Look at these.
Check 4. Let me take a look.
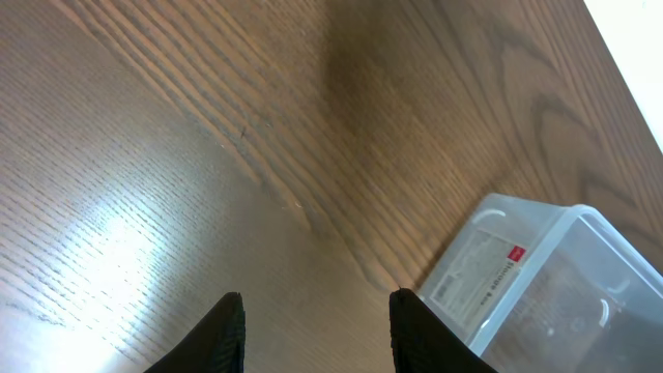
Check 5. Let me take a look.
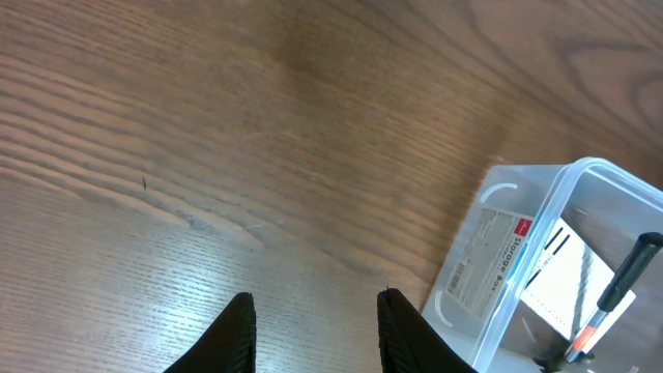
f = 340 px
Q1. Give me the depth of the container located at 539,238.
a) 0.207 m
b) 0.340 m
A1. a)

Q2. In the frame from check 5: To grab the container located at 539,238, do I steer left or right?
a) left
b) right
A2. b)

